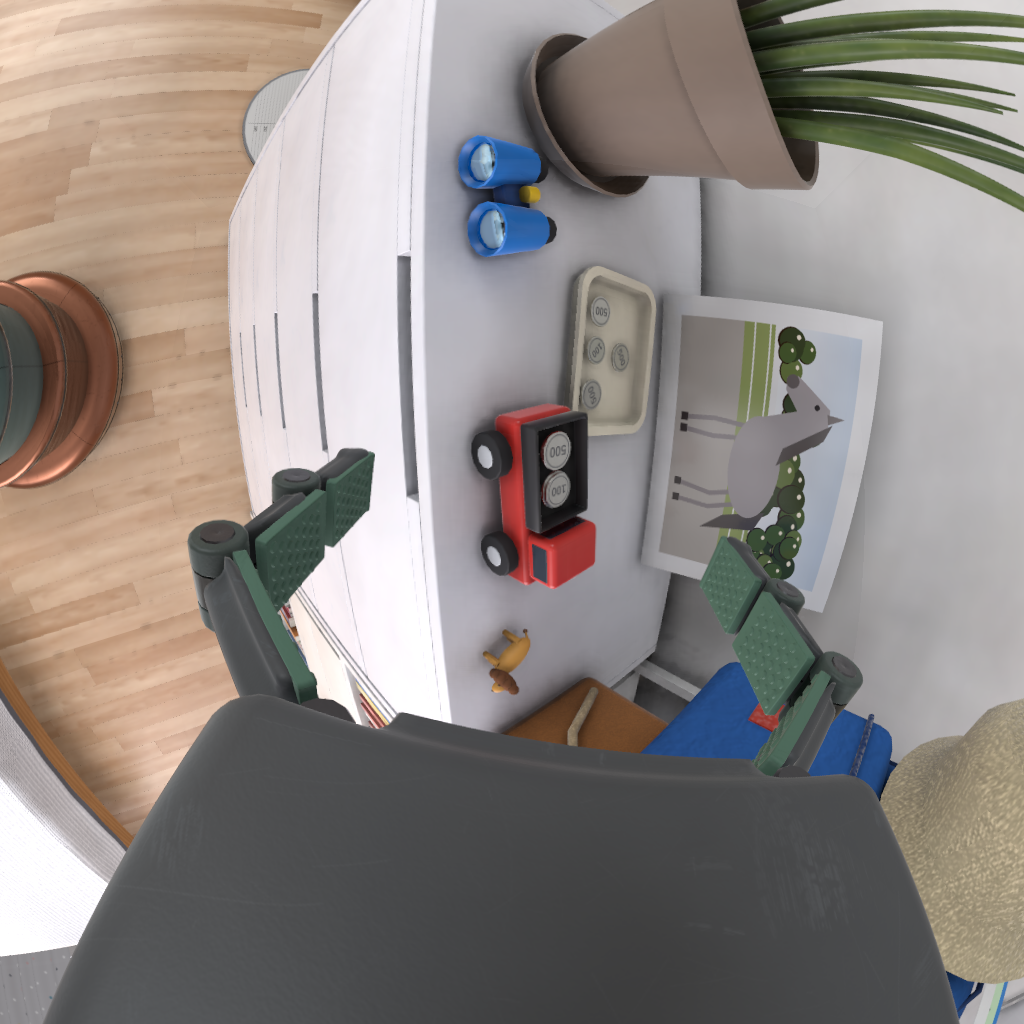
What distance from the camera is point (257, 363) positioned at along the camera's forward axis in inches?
26.67

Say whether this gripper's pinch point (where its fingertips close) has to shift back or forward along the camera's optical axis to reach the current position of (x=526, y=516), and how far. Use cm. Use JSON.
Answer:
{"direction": "forward", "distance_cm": 12.9}

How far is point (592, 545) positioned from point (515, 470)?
0.082 meters

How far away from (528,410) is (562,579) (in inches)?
4.65

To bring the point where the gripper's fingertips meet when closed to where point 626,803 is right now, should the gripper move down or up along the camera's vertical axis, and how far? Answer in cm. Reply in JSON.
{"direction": "down", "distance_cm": 2.7}

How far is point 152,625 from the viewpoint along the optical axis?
105.6cm

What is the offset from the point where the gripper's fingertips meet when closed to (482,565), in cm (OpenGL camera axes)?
(-3.6, -3.7, -17.0)

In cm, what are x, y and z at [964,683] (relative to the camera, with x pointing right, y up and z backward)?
(51.9, -19.7, -29.8)

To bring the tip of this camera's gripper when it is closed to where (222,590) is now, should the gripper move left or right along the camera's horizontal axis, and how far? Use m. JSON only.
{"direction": "left", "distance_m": 0.078}

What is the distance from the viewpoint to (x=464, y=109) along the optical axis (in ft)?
0.684

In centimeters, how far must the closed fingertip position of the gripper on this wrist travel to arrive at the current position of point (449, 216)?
20.3

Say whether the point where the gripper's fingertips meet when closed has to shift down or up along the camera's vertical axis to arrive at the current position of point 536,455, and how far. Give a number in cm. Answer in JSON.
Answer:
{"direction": "up", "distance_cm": 3.8}

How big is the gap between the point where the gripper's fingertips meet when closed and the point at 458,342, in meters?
0.156

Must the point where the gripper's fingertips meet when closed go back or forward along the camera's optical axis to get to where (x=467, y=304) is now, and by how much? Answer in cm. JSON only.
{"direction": "forward", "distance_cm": 9.4}

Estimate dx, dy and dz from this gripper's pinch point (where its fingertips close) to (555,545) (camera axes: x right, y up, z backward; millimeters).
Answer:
(15, -18, -125)

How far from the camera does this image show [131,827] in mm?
1026

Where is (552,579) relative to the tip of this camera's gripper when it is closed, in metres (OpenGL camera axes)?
(0.014, -0.042, -0.134)

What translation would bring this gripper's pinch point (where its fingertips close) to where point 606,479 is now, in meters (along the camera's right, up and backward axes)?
(0.076, 0.035, -0.247)

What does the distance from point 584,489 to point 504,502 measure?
5.8 centimetres

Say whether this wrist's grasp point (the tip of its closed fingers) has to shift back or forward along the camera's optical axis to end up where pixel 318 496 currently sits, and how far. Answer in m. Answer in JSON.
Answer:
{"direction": "back", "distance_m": 0.048}
